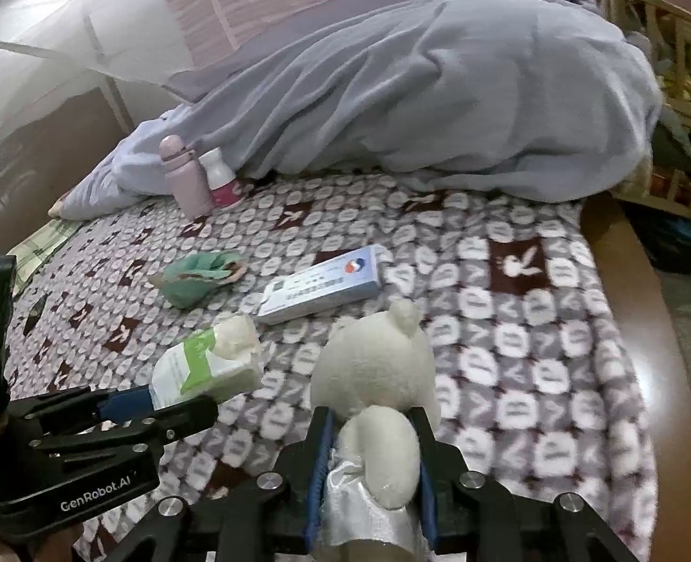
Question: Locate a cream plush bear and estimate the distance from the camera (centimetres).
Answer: 376,383, 11.0 cm

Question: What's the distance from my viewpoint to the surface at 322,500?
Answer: About 7.5 cm

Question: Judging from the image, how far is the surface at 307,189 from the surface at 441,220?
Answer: About 23.4 cm

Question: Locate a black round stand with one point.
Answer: Black round stand not visible

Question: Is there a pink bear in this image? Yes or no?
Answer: No

